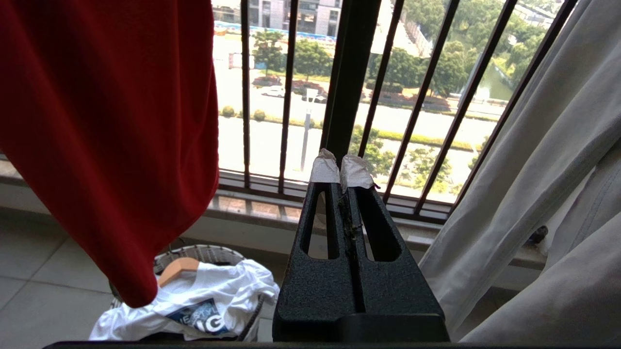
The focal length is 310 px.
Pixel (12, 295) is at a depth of 107 centimeters.
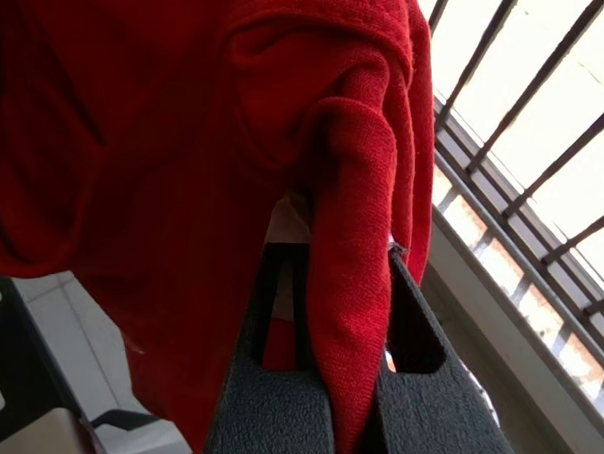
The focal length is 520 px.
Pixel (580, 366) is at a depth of 104 centimeters.
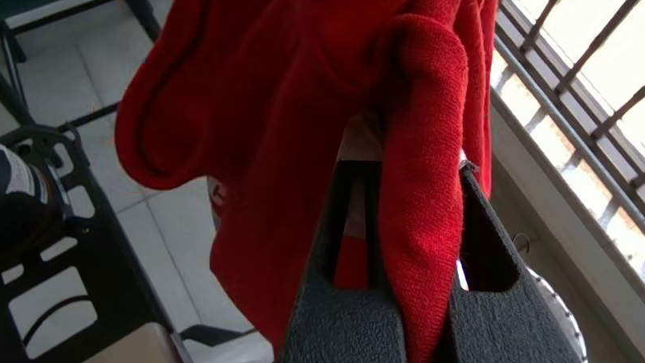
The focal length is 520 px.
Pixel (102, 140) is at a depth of 147 centimeters.
